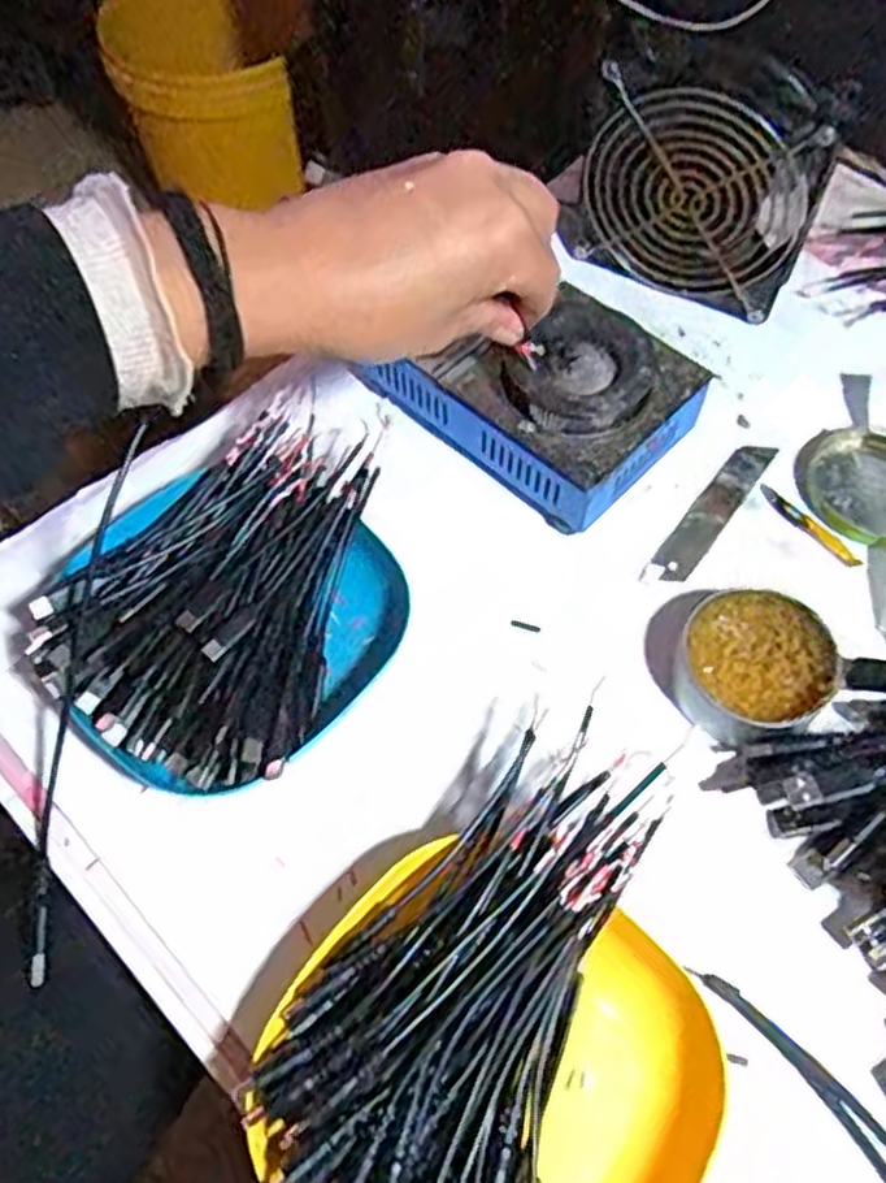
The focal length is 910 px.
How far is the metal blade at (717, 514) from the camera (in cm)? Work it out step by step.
Opposite edges: (763, 447), (658, 581)
Actual span parallel to the image plane ≈ 8.3 cm
Span in the image = √((763 - 658)² + (581 - 447)²) = 170 px
Depth = focal length · actual span / span in the image = 910 · 8.3 / 170 = 44.4 cm
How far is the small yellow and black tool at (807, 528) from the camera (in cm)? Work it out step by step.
Opposite edges: (760, 488), (860, 566)
Actual span parallel to the image plane ≈ 6.1 cm
Span in the image = √((860 - 760)² + (566 - 488)²) = 127 px
Depth = focal length · actual span / span in the image = 910 · 6.1 / 127 = 43.7 cm
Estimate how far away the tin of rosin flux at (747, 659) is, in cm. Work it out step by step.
Opposite edges: (672, 668), (840, 668)
Actual span parallel to the image plane ≈ 7.2 cm
Span in the image = 840 - 672 = 168 px
Depth = focal length · actual span / span in the image = 910 · 7.2 / 168 = 39.0 cm
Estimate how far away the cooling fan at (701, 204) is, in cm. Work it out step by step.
Opposite edges: (749, 56), (664, 293)
Actual span parallel to the image plane ≈ 13.2 cm
Span in the image = √((749 - 664)² + (293 - 56)²) = 252 px
Depth = focal length · actual span / span in the image = 910 · 13.2 / 252 = 47.7 cm
